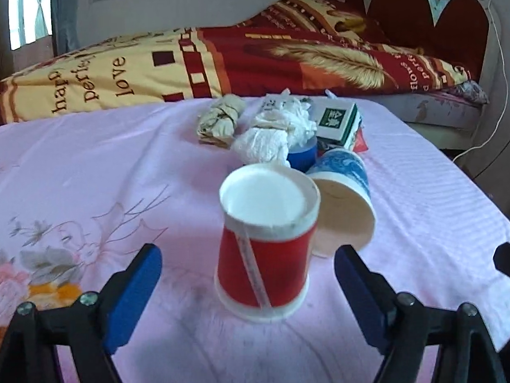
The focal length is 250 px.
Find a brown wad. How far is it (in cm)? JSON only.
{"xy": [222, 118], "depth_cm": 32.7}
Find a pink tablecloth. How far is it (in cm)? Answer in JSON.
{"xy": [48, 188], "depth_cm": 24.3}
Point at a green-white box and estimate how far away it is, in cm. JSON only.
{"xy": [337, 122], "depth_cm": 24.6}
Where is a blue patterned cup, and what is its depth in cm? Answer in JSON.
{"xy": [343, 204], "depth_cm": 16.1}
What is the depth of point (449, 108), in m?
0.632
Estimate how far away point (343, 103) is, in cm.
25.2
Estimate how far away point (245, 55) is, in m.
0.498
